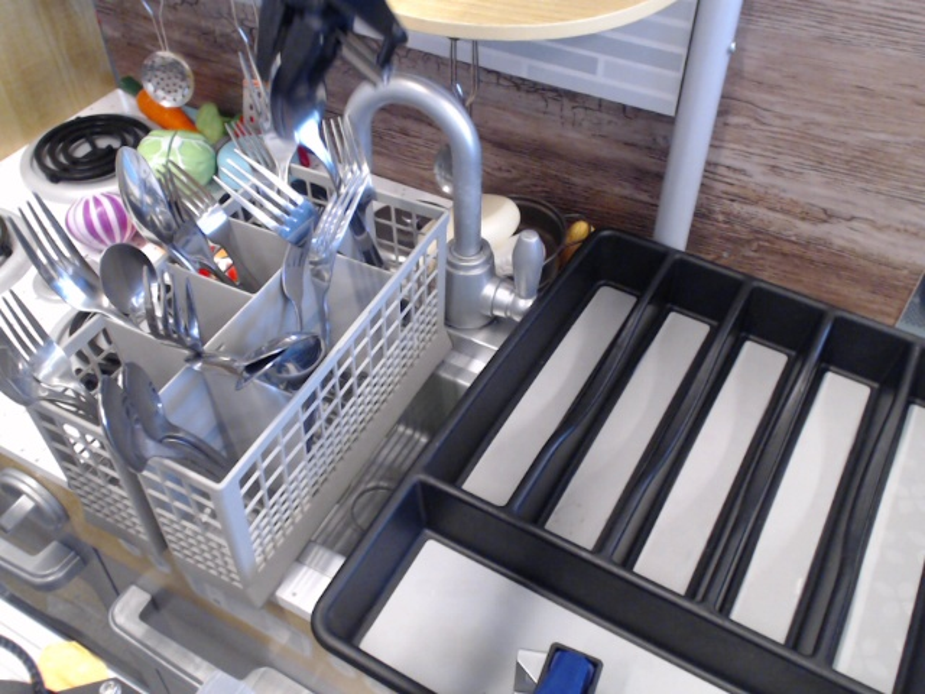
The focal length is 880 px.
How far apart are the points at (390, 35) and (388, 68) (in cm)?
1.9
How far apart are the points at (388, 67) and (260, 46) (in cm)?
7.0
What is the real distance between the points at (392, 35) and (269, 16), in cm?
6.7
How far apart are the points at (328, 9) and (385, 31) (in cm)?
3.3
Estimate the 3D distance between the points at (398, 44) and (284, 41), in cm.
7.4
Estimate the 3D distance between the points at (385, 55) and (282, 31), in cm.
6.1
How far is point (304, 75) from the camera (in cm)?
42.7
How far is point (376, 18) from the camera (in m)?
0.395
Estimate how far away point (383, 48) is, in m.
0.401
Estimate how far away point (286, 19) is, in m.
0.422
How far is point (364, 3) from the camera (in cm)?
39.7
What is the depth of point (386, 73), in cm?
41.1
